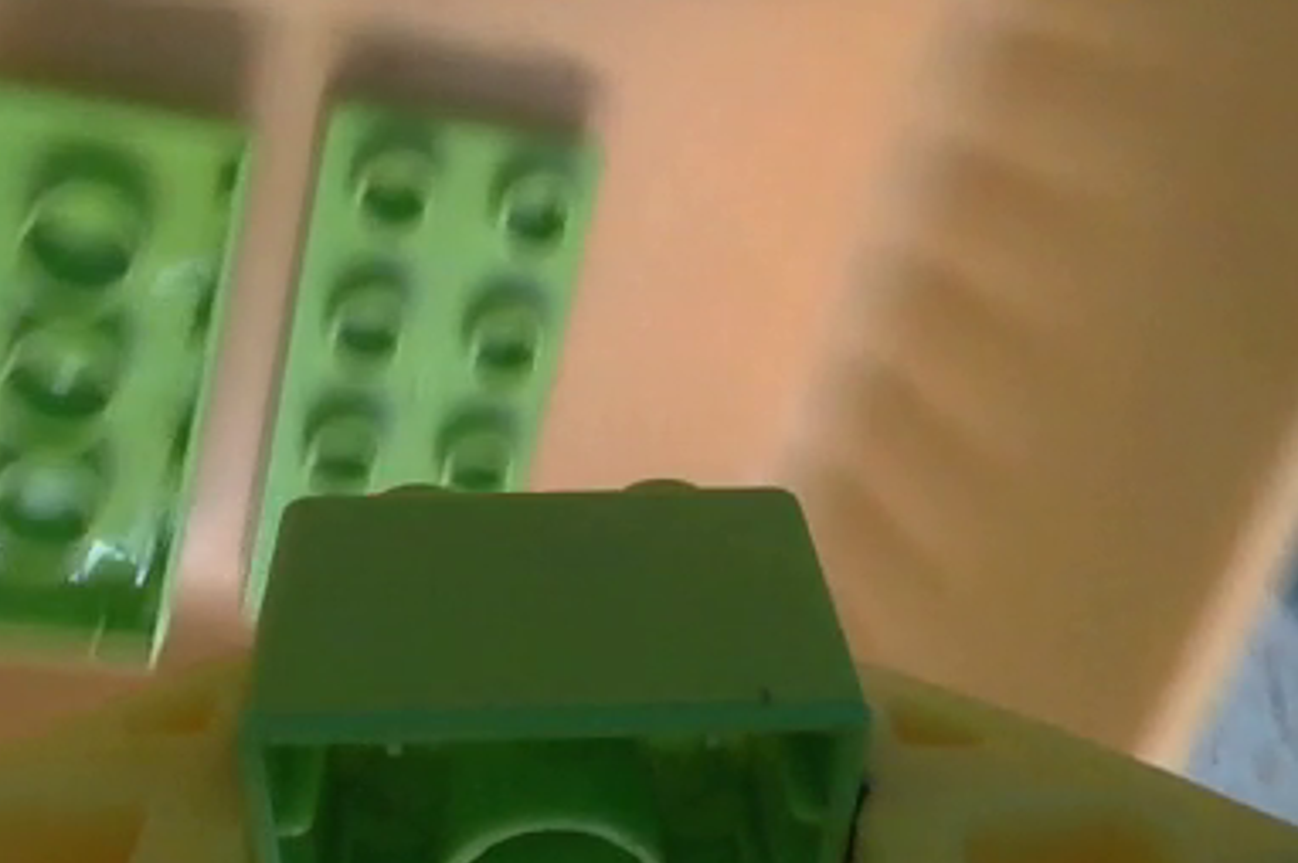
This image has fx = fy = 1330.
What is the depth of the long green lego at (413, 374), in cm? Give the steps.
Physical size ≈ 3.1 cm
Endpoints: (286, 352), (544, 397)
Size in the image = √((544 - 286)² + (397 - 352)²) = 262 px
Distance = focal length × physical size / size in the image = 1330 × 3.1 / 262 = 15.7 cm
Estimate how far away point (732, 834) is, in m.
0.080
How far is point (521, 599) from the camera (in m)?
0.076
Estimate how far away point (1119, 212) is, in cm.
14.3
